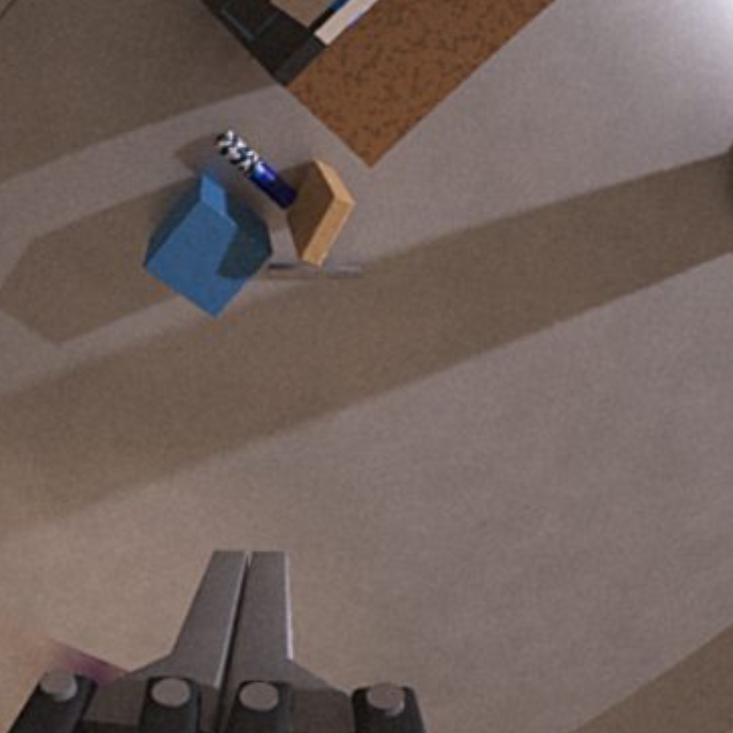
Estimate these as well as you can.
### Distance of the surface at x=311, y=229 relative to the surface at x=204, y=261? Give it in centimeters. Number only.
4.8

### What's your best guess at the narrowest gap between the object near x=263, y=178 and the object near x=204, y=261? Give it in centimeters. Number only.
1.1

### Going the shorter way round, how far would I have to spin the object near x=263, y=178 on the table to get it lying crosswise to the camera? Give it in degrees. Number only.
49

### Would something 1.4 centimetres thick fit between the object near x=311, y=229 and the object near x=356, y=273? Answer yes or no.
Yes

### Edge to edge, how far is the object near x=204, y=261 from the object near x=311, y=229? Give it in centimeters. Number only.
0.9

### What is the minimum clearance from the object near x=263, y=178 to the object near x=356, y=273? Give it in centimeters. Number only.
2.9

